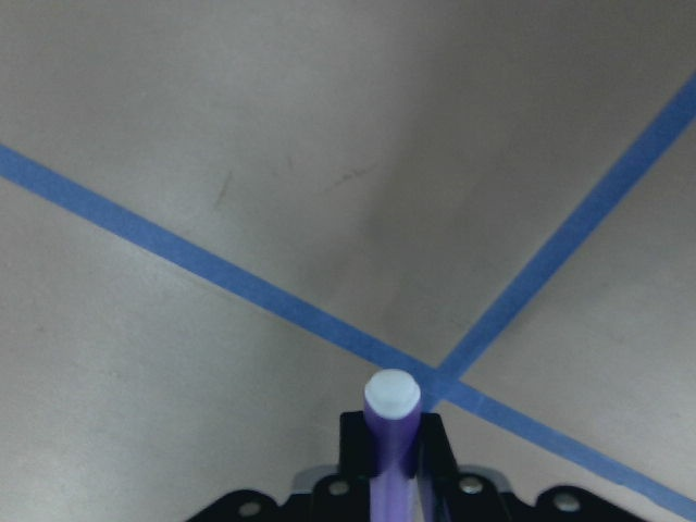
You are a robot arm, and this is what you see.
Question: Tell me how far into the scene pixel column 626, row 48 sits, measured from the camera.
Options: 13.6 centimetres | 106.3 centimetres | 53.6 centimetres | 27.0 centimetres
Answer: 13.6 centimetres

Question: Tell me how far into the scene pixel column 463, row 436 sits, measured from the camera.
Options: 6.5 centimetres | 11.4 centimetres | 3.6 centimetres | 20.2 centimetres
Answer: 20.2 centimetres

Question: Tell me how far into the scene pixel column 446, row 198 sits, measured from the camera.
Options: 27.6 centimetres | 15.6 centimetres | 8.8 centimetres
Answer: 15.6 centimetres

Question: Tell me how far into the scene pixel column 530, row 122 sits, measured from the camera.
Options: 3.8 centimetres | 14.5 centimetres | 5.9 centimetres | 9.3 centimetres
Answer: 14.5 centimetres

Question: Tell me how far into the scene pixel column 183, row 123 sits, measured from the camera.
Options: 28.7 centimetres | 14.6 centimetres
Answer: 14.6 centimetres

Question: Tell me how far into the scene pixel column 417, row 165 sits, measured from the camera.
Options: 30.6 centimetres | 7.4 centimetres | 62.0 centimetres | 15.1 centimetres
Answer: 15.1 centimetres

